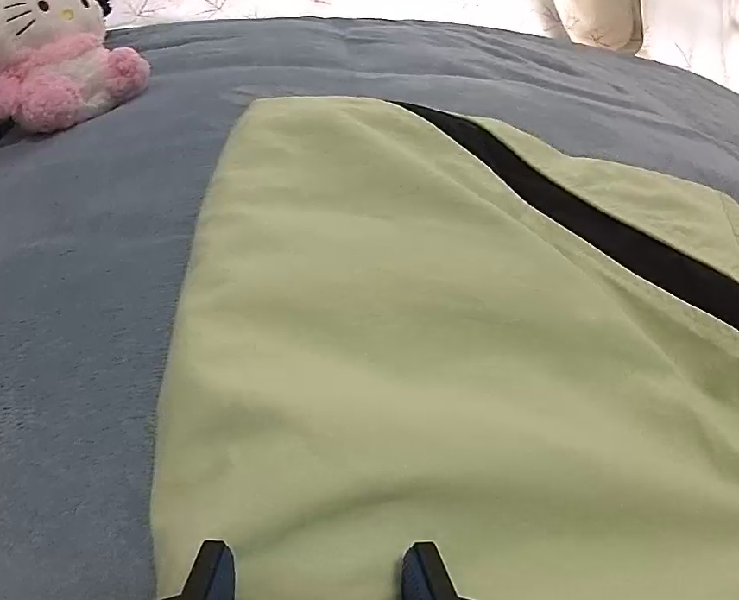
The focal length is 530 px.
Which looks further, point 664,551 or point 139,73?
point 139,73

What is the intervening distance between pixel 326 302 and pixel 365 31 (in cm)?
67.6

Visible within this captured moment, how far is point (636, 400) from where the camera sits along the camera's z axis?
0.522ft

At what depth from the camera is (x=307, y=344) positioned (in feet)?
0.500

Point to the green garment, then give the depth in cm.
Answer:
(469, 391), 14.9 cm

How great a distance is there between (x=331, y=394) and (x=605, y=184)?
0.616ft

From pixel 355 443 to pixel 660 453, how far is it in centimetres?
9.8

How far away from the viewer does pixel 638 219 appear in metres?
0.226

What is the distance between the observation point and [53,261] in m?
0.261

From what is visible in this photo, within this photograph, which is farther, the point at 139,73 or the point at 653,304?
the point at 139,73

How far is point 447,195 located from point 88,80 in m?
0.383

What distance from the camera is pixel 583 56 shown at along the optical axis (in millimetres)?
729

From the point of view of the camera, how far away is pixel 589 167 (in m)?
0.256

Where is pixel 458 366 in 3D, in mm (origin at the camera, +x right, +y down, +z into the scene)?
(26, 19, 155)

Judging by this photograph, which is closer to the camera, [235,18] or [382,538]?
[382,538]

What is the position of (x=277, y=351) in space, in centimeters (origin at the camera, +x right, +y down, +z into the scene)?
(-2.6, 1.4, 14.9)

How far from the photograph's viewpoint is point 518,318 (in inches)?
6.68

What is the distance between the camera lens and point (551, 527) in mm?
121
